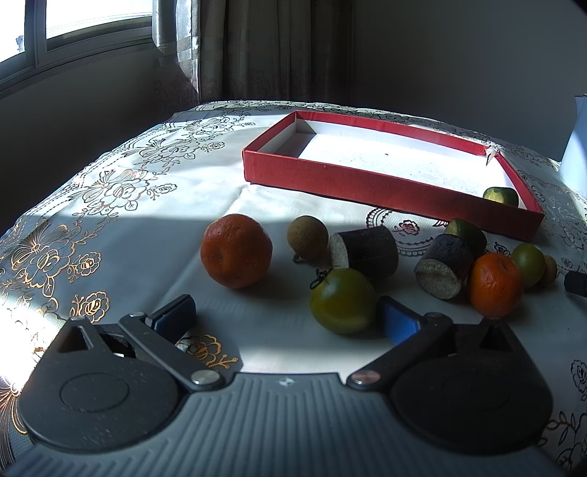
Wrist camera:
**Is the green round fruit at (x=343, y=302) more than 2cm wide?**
yes

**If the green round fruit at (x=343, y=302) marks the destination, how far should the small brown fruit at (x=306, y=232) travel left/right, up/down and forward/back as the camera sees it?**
right: 1.4cm, down: 3.3cm, back: 5.1cm

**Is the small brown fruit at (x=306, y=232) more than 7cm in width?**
no

